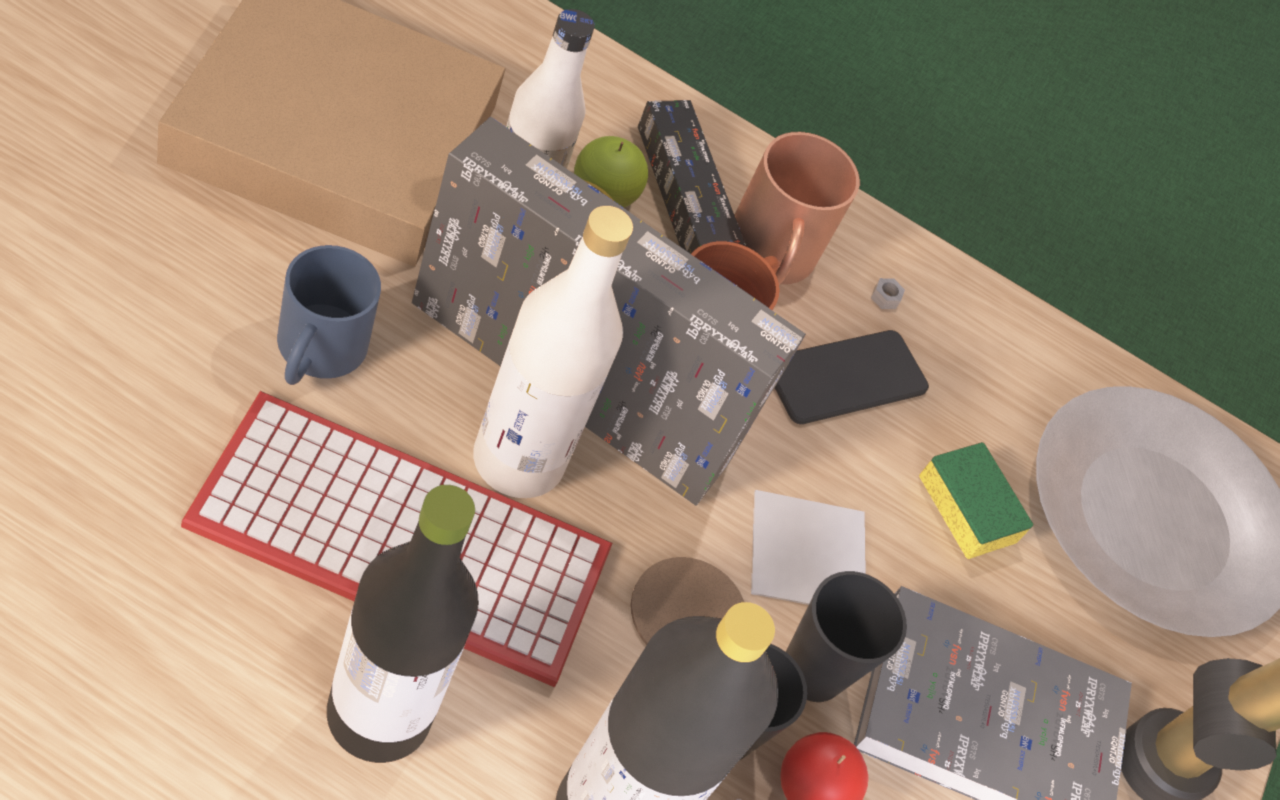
Does the tile @ x=802, y=545 lie farther from the camera than the bottle @ x=682, y=712? Return a boolean. true
Does the spot at pixel x=255, y=490 lie farther from the camera than the spot at pixel x=596, y=119? Return a boolean. false
Does the nut @ x=889, y=288 lie farther from the camera than the spot at pixel x=995, y=61? Return a boolean. false
Does the spot at pixel x=894, y=554 lie farther from the camera than the spot at pixel x=642, y=676? Return a boolean. true
Is the spot at pixel x=262, y=179 less than 60 centimeters from the camera? Return a boolean. false
